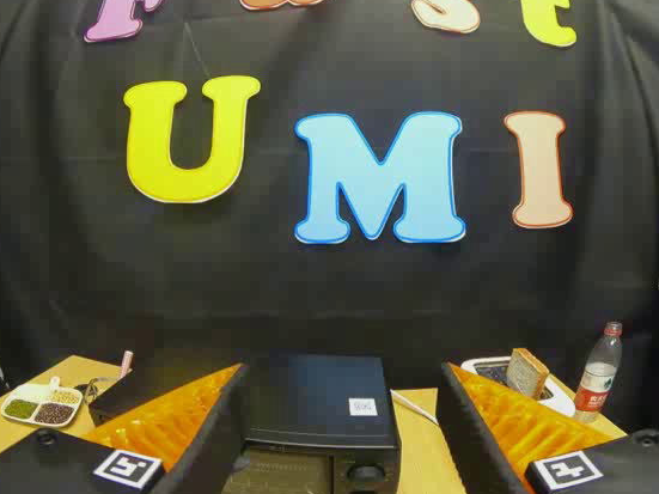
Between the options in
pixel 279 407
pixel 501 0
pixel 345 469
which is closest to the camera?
pixel 345 469

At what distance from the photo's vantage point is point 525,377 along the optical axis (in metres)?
0.446

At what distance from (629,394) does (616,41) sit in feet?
3.738

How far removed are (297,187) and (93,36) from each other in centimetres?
75.7

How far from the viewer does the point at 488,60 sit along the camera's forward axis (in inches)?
28.85

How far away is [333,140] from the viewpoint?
753 millimetres

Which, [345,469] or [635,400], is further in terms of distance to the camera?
[635,400]

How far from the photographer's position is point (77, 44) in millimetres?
726

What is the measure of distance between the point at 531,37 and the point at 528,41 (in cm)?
2.1

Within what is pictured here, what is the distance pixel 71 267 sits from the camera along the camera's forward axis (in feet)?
2.532

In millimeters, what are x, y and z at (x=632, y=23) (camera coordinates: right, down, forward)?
(841, -692, 625)

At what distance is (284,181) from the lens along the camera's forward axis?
763 mm

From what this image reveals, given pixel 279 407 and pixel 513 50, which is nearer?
pixel 279 407

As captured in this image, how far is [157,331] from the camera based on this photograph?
2.578 ft

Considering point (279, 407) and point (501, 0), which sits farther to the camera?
point (501, 0)

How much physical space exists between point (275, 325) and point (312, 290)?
0.389 ft

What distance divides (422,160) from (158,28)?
0.748 metres

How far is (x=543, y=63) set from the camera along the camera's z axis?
28.71 inches

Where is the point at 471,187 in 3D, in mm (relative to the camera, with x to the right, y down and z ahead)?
(296, -139, 756)

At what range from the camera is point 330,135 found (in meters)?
0.752

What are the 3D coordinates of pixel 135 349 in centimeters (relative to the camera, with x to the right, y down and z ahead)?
(-45.3, 28.5, 79.0)

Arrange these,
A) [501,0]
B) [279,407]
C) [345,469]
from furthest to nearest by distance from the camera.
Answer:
[501,0], [279,407], [345,469]

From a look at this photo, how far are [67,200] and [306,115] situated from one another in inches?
24.26
